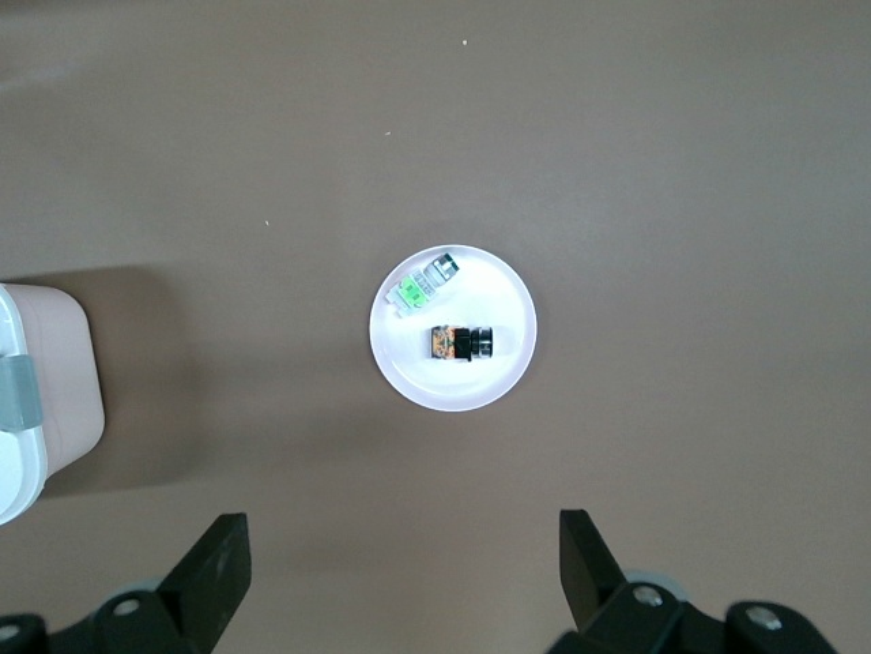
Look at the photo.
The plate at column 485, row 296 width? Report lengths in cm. roughly 18.4 centimeters
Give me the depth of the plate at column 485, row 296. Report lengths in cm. roughly 59.5 centimeters
